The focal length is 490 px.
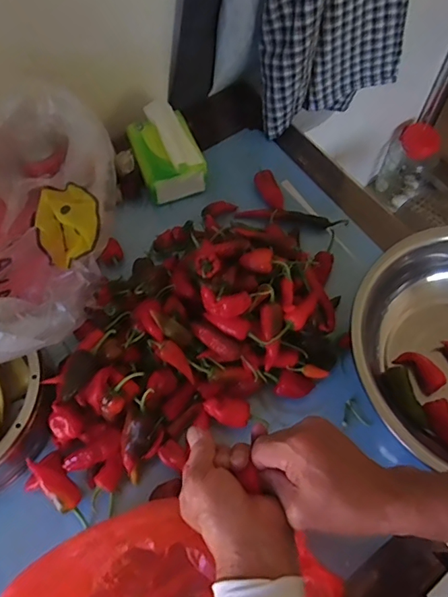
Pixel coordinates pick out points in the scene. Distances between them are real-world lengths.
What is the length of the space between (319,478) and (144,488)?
306 millimetres

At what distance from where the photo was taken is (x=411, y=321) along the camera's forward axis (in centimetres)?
73.5

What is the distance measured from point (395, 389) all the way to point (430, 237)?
0.713 ft

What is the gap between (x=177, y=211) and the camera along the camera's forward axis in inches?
32.81

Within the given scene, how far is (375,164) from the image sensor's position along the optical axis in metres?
1.701

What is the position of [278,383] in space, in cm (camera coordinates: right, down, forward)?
(7.3, 11.3, 65.1)

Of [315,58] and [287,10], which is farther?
[315,58]

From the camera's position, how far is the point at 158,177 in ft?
2.523

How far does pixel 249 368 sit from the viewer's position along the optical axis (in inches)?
25.02

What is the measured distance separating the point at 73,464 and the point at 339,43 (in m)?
0.769

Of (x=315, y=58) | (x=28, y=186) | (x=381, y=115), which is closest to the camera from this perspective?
(x=28, y=186)

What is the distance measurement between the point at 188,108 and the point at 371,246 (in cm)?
47.0

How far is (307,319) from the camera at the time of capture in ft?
2.098

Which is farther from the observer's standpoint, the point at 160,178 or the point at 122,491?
the point at 160,178

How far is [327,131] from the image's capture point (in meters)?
1.665

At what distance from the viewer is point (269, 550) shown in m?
0.365

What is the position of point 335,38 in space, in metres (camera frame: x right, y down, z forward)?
(0.189, -0.440, 0.803)

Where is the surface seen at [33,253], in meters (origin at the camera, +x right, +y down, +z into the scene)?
(-0.242, -0.057, 0.624)

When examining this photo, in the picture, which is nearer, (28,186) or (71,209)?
(71,209)

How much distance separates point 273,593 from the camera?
344 mm

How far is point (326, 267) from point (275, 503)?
427mm

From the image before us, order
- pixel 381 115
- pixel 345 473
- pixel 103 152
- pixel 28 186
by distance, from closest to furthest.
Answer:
pixel 345 473
pixel 103 152
pixel 28 186
pixel 381 115

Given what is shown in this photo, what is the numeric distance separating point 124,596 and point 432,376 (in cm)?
46.7
